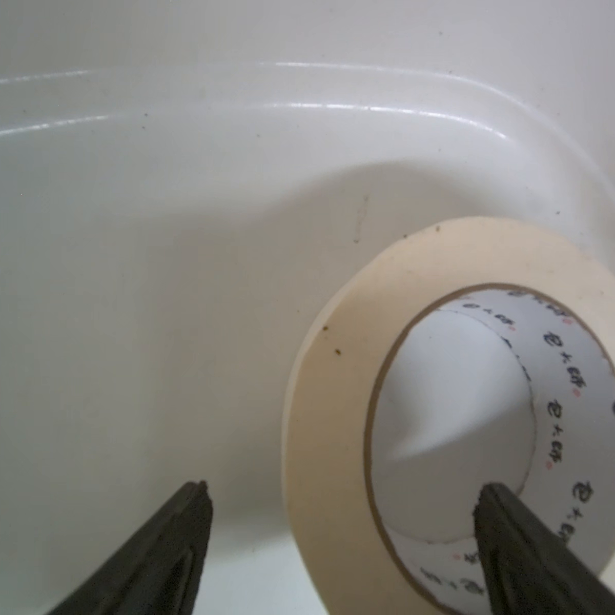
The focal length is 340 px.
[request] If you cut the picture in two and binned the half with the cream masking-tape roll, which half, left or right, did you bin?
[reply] Right
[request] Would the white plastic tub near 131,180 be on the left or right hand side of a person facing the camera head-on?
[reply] Right
